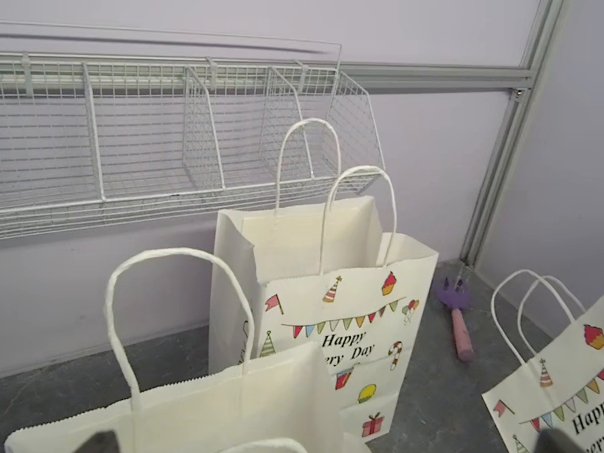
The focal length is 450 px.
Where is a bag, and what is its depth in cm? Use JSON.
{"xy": [336, 280], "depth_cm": 44.8}
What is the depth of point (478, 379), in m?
0.718
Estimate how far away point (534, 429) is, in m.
0.454
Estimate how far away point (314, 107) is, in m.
0.681
